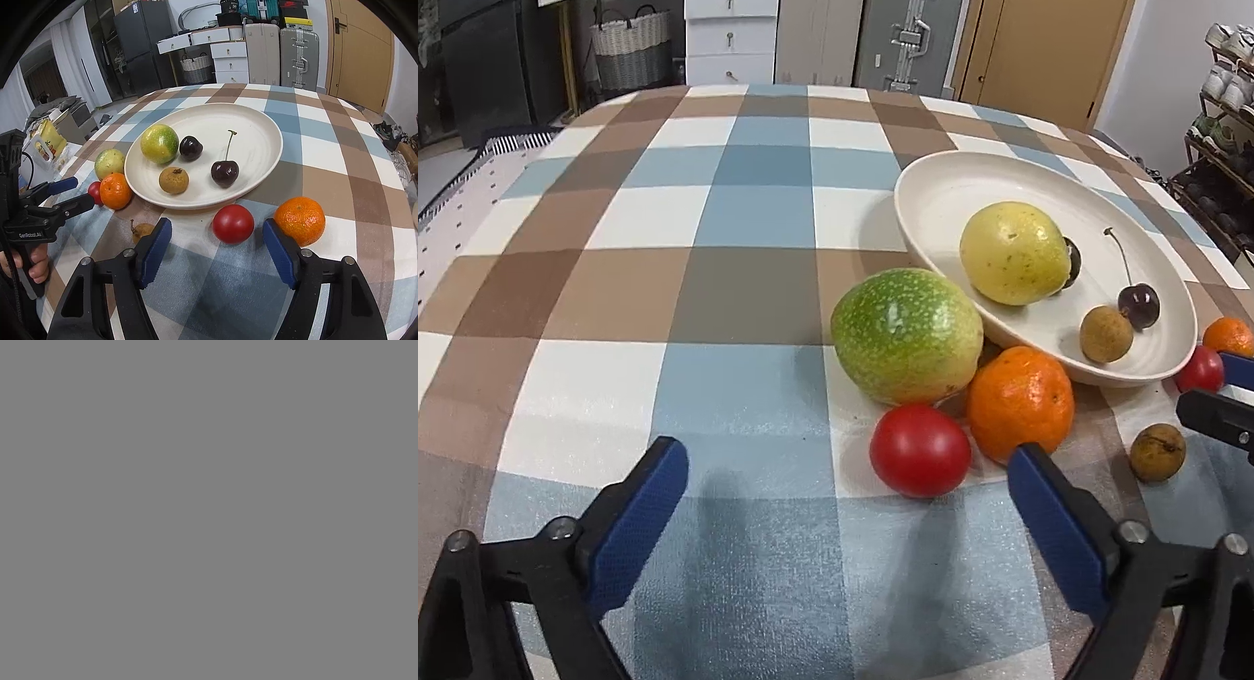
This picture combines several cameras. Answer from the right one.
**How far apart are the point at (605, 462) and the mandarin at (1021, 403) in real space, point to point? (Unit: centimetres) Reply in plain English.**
Taking depth into account, the point at (605, 462) and the mandarin at (1021, 403) are 14.3 cm apart.

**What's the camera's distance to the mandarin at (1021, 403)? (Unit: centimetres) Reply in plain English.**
Measured from the camera, the mandarin at (1021, 403) is 12.2 cm away.

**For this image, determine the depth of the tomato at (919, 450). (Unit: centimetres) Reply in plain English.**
The tomato at (919, 450) lies at roughly 11.8 cm from the camera.

